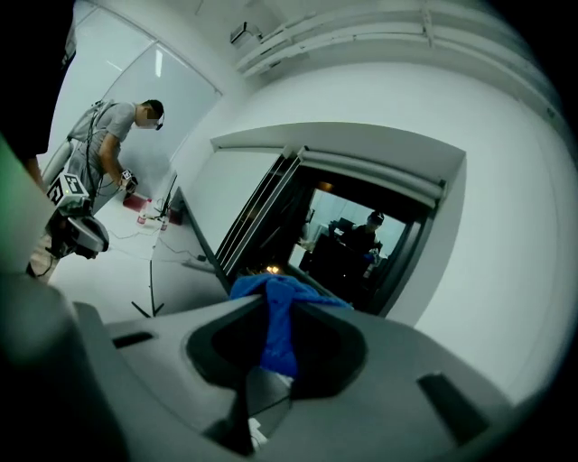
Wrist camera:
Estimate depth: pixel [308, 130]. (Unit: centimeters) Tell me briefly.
The z-distance from the camera to pixel [308, 130] is 58.5 cm.

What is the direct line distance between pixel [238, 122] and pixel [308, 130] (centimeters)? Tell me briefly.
A string stretched from pixel [238, 122] to pixel [308, 130] would measure 92.4 cm.

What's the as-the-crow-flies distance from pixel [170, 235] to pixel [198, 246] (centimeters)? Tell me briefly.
The estimated distance from pixel [198, 246] to pixel [170, 235] is 25.4 cm.

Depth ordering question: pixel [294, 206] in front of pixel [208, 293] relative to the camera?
no

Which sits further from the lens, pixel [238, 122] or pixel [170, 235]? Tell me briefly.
Between pixel [170, 235] and pixel [238, 122], the more distant from the lens is pixel [238, 122].

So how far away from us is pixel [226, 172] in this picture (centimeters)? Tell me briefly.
The distance between the lens and pixel [226, 172] is 111.2 cm.

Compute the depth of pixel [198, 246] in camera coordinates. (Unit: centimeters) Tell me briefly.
The camera is separated from pixel [198, 246] by 104.0 cm.

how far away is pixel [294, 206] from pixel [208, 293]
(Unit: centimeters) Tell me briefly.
Taking depth into account, pixel [208, 293] and pixel [294, 206] are 75.5 cm apart.

